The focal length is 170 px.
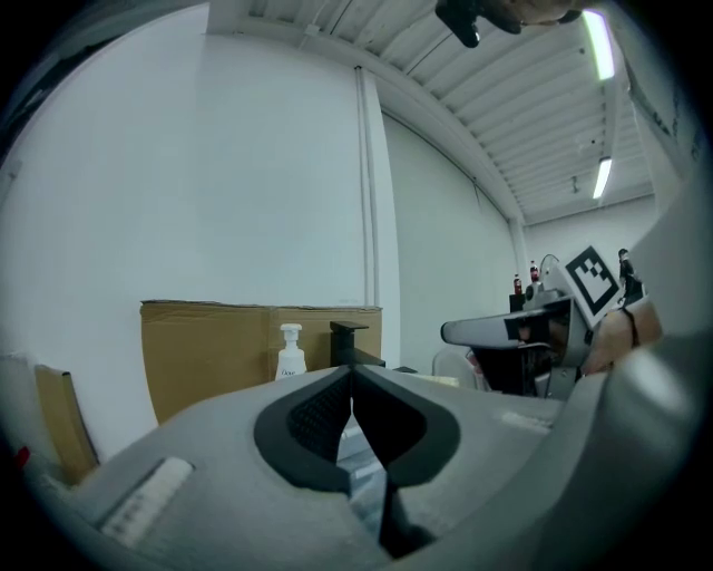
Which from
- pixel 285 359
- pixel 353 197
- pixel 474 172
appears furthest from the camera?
pixel 474 172

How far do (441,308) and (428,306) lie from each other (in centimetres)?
15.6

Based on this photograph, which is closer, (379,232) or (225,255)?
(225,255)

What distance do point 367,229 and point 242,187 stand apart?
395 mm

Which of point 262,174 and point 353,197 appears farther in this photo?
point 353,197

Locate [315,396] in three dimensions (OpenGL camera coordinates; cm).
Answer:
(-1.8, -5.3, -6.9)

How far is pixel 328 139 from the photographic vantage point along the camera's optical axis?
0.53 m

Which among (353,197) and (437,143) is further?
(437,143)

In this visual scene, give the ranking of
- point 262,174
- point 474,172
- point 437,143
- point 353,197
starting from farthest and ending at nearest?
point 474,172 > point 437,143 > point 353,197 > point 262,174

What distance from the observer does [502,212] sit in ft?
7.98

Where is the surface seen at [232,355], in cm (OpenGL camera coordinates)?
(-25.9, -15.1, -29.5)

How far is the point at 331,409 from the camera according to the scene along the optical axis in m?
0.08

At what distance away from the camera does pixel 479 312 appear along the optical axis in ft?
4.56

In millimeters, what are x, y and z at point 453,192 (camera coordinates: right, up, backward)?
(970, 897, -1390)

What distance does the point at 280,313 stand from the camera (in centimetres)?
35.7

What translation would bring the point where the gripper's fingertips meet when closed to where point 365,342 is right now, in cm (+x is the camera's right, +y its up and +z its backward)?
(2.3, -11.0, -34.1)

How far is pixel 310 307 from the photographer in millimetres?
392

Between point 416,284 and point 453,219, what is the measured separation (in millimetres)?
849

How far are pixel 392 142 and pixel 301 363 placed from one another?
4.777 feet

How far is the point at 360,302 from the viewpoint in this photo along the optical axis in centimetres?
50.6

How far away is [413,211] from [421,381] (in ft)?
3.71

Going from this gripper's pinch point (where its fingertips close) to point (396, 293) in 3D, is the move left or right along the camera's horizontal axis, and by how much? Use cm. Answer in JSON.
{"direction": "right", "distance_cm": 12.8}

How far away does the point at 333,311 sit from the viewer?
420 mm

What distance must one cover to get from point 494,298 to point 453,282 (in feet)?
3.27

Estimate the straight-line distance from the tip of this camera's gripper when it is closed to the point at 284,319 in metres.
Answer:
0.30

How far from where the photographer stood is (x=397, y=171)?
0.98 meters

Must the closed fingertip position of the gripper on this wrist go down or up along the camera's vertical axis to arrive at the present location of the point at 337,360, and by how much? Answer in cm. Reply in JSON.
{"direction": "down", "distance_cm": 10.7}
